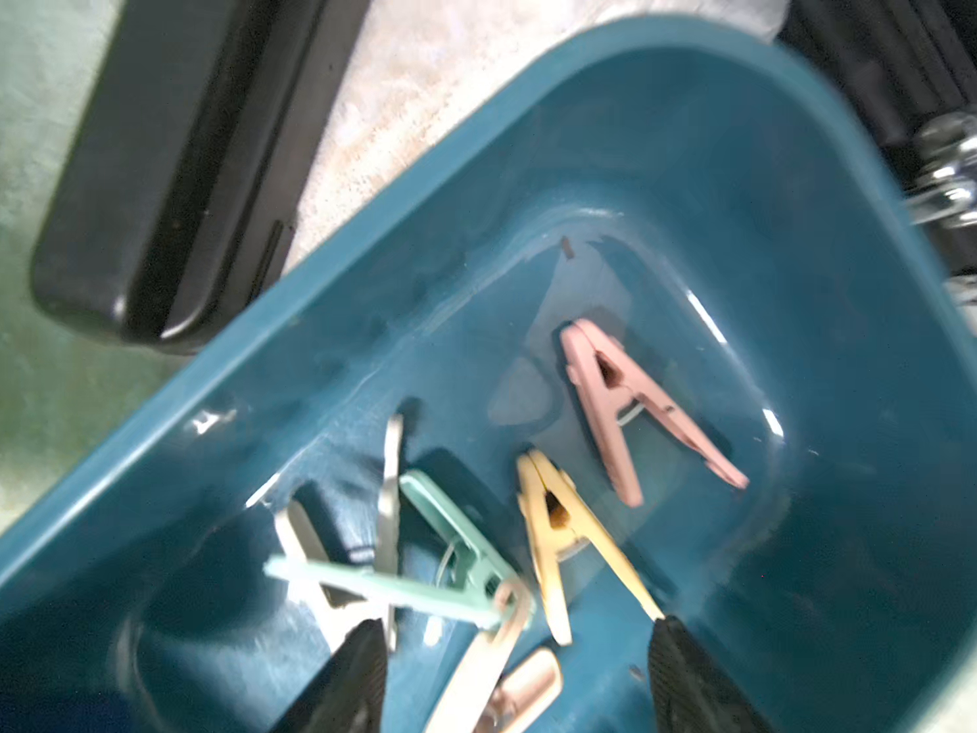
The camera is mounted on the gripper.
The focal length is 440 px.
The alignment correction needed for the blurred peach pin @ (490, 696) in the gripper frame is 0.008 metres to the left and 0.067 metres down.
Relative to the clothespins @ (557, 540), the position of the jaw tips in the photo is lower.
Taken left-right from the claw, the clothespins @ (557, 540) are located 0.015 metres to the right.
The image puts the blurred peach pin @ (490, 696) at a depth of 0.151 metres.
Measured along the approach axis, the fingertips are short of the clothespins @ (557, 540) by 0.047 metres.
